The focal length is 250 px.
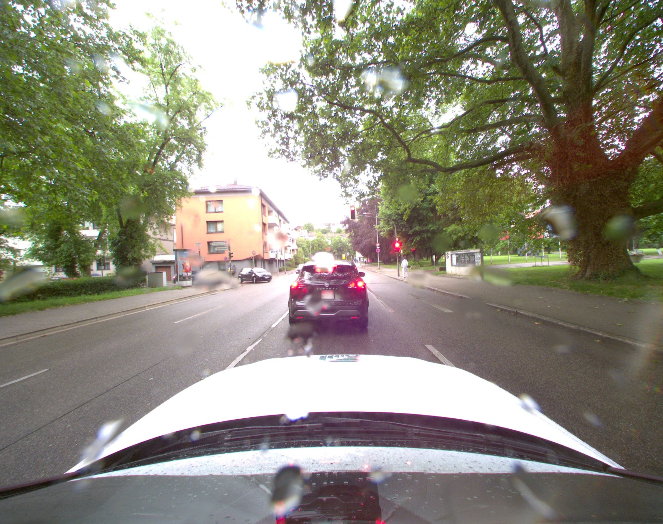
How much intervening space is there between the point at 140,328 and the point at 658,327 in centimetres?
1151

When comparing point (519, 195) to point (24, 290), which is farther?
point (519, 195)

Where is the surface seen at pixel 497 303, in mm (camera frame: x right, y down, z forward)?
(5149, 1358, 7917)

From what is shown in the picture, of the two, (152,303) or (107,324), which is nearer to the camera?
(107,324)

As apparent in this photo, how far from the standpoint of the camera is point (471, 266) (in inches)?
662

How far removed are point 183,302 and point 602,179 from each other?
59.3 ft

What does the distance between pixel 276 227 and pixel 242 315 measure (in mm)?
40561

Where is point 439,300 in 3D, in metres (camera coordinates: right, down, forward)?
(3.95, 1.52, 9.51)

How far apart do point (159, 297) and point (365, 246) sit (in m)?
44.7

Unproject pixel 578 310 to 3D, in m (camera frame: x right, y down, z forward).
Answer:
(6.06, 1.24, 6.21)

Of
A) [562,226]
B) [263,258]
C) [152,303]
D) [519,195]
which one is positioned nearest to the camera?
[562,226]

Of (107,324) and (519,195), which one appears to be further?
(519,195)

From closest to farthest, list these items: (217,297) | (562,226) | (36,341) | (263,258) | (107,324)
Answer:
(36,341)
(107,324)
(562,226)
(217,297)
(263,258)

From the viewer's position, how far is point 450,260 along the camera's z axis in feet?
65.7

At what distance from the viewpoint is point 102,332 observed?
6.48m

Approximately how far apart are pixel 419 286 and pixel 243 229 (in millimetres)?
26538

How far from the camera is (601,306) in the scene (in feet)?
20.7

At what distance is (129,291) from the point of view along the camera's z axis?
51.9 feet

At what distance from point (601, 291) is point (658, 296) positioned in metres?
1.28

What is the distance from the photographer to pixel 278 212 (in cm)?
4813

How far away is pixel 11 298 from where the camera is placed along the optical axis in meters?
11.2

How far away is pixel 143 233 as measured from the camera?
17.2 metres

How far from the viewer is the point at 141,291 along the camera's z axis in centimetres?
1535
